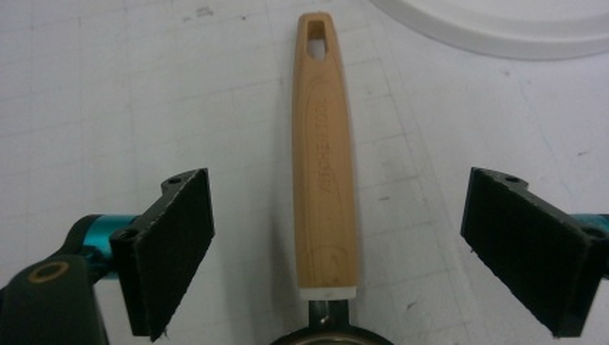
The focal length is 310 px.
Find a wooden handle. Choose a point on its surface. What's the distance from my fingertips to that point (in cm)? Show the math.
Where the fingertips would meet: pixel (328, 190), depth ≈ 11.2 cm
Wooden handle: pixel (323, 201), depth ≈ 10.7 cm
Forward = object depth - fingertip depth = 10.7 - 11.2 = -0.5 cm
Right of the fingertips ≈ -0.2 cm
Down from the fingertips ≈ 0.4 cm
Distance = √(forward² + right² + down²) = √((-0.5)² + (-0.2)² + 0.4²) = 0.7 cm
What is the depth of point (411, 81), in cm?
14.1
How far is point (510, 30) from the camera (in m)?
0.13
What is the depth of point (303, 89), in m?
0.12
